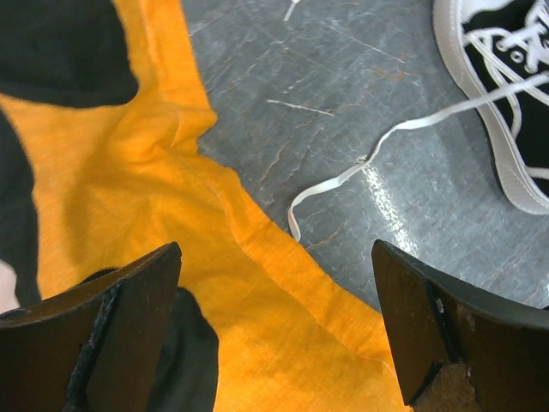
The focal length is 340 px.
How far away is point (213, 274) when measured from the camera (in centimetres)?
25.7

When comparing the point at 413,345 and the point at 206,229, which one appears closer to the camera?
the point at 413,345

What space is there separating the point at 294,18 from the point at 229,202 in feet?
0.626

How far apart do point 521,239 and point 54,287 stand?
0.421 meters

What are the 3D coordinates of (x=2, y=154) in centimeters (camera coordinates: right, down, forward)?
(-15.1, -2.8, 18.1)

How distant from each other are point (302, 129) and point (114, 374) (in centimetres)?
28.3

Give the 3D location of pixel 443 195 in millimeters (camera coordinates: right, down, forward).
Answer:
(172, -13, 350)

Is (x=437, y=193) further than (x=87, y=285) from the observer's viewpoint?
Yes

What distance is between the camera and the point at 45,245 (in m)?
0.172

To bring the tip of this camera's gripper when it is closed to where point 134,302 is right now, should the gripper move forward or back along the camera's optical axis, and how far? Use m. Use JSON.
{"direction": "back", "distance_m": 0.048}

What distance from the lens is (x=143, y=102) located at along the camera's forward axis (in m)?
0.269

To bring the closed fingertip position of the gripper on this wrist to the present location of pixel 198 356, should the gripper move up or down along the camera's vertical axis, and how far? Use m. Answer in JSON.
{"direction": "down", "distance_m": 0.076}

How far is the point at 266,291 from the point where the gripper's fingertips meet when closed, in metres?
0.148

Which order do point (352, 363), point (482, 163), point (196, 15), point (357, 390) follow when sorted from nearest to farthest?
point (357, 390), point (352, 363), point (196, 15), point (482, 163)

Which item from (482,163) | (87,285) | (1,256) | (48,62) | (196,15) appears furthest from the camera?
(482,163)

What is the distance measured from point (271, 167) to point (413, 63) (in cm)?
17.7

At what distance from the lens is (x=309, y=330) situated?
0.943 feet

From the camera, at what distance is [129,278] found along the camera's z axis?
0.324 ft

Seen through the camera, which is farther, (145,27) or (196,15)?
(196,15)

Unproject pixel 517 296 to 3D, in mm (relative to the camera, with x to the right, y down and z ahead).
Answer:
(261, 98, 364)

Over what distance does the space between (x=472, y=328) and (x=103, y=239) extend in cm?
18.7

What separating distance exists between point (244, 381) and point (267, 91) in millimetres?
255

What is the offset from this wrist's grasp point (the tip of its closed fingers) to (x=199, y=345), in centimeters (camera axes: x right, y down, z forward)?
(-4.9, 6.9, 6.4)

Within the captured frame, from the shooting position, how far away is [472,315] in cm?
7.4

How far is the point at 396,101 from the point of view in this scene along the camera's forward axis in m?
0.339

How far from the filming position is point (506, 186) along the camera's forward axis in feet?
1.102

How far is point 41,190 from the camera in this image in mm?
181
